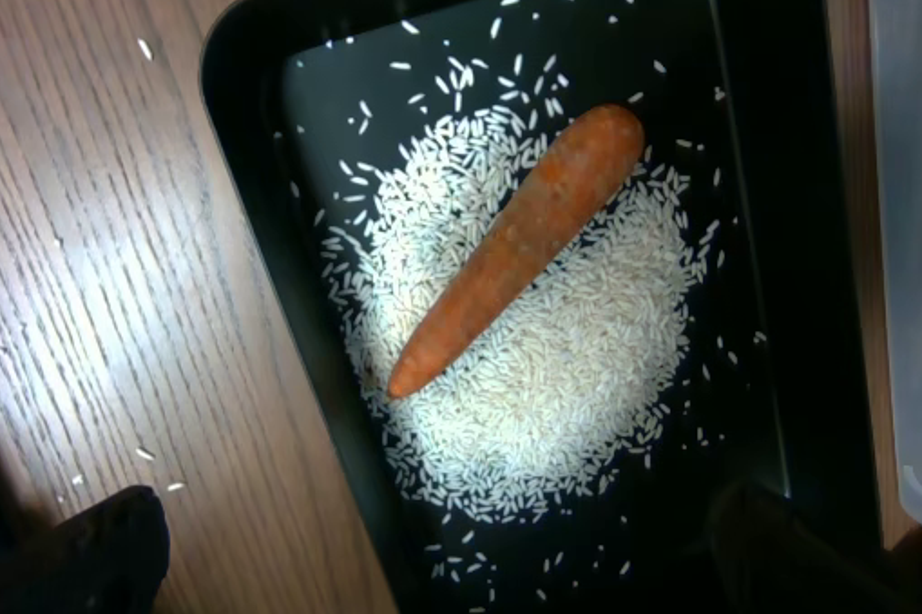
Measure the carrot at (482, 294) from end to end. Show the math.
True span ≈ 12.7 cm
Endpoints: (400, 397), (628, 113)
Span in the image = √((628 - 400)² + (397 - 113)²) = 364 px
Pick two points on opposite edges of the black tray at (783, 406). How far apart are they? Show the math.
True span ≈ 19.6 cm
Endpoints: (291, 329), (848, 267)
Span in the image = √((848 - 291)² + (329 - 267)²) = 560 px
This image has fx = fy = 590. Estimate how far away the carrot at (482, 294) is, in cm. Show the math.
Distance = focal length × true span / span in the image = 590 × 12.7 / 364 = 20.6 cm
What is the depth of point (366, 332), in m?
0.226
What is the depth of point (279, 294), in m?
0.187
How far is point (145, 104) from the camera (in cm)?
20.1
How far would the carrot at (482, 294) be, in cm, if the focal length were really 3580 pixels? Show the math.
Distance = focal length × true span / span in the image = 3580 × 12.7 / 364 = 124.9 cm
